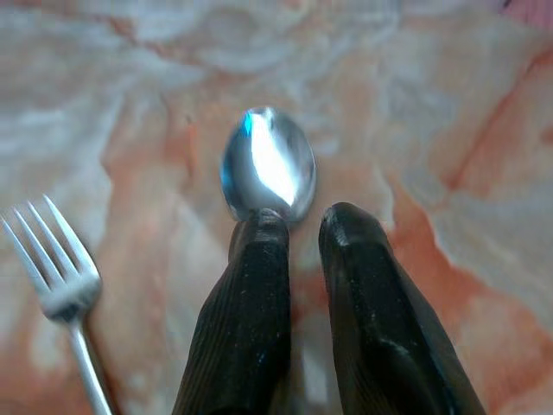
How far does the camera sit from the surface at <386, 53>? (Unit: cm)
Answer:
21.6
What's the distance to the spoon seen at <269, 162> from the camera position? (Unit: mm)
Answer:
149
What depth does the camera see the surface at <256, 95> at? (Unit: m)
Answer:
0.203
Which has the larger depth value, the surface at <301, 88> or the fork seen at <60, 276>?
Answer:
surface at <301, 88>
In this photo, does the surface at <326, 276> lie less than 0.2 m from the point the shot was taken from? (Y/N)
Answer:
Y.
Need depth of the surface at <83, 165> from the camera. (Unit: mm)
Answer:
184
